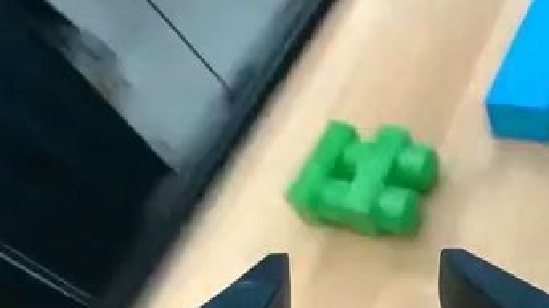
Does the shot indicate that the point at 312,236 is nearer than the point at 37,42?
Yes

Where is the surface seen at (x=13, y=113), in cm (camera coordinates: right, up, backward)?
(-65.4, 10.0, -136.7)

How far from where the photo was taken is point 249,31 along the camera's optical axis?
7.675 ft

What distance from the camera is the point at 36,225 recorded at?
136.3 centimetres

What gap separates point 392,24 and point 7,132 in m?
1.180

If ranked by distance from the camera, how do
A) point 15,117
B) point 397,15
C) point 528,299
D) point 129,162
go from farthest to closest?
point 129,162 > point 15,117 > point 397,15 > point 528,299

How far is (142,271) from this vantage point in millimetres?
376

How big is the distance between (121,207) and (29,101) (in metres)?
0.405

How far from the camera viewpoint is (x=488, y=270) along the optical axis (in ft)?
0.292

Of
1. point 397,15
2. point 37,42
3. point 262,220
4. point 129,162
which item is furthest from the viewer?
point 129,162

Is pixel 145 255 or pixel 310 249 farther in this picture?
pixel 145 255

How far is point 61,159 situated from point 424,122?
1307mm

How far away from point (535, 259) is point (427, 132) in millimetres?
118

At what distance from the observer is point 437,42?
1.322 feet

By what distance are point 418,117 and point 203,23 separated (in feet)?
7.749

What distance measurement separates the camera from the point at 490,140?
32.2 centimetres

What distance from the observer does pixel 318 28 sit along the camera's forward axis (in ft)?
1.611

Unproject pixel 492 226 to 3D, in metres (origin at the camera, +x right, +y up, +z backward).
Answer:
(0.123, -0.041, -0.284)

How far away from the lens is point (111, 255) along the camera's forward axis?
156.1cm

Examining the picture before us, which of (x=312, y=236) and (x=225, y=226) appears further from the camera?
(x=225, y=226)

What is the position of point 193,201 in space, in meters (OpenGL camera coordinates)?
(-0.061, -0.037, -0.402)

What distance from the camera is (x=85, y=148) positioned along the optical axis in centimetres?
154.9

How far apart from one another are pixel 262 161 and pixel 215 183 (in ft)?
0.135
